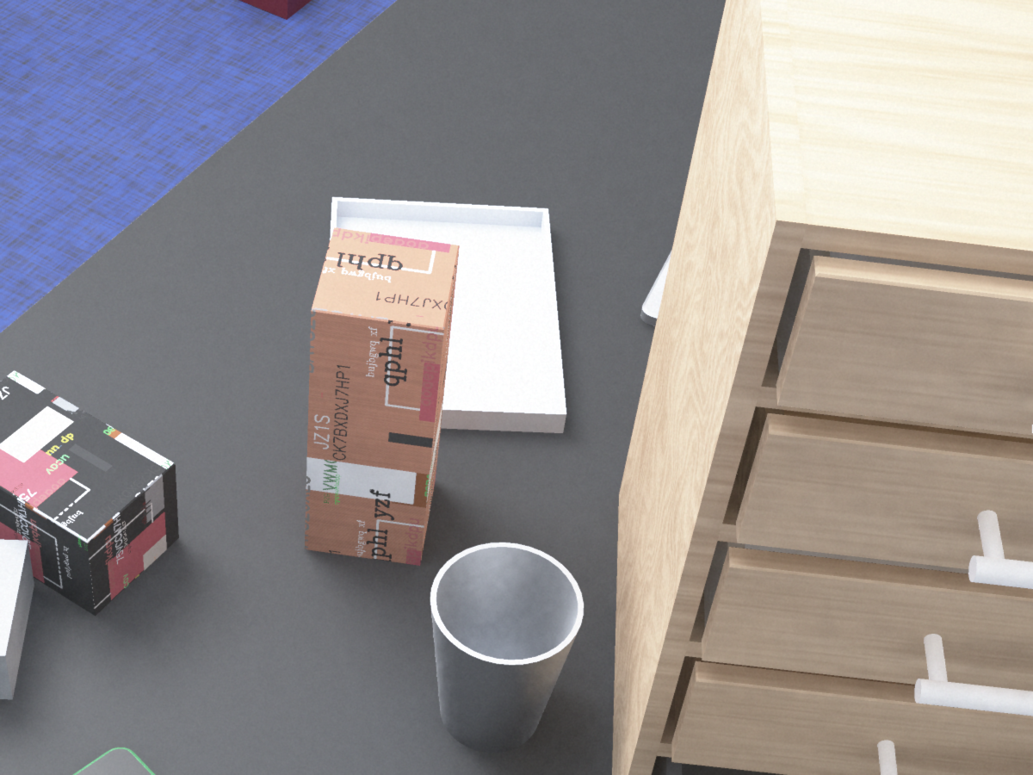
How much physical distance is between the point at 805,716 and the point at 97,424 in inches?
17.99

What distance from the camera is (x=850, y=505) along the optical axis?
2.423 feet

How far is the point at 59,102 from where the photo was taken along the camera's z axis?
263.5 cm

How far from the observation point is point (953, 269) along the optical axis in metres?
0.77

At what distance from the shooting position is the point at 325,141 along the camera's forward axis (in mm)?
1372

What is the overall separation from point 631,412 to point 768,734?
0.37 meters

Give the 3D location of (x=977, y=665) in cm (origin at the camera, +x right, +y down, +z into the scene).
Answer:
(21.3, 12.8, 81.0)

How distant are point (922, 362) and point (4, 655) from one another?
537mm

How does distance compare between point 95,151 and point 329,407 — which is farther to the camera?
point 95,151

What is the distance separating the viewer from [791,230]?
25.68 inches

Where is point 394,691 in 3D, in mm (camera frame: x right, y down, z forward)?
(-70, 175, 1012)

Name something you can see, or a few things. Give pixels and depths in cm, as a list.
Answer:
- cup (502, 623): 100.2 cm

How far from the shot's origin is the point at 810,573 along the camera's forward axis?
2.535 feet

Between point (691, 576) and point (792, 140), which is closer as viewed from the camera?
point (792, 140)

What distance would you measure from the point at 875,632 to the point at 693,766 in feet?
0.71

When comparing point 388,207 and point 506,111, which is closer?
point 388,207

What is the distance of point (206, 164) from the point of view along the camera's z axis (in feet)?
4.39

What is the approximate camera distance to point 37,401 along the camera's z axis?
105.0 cm
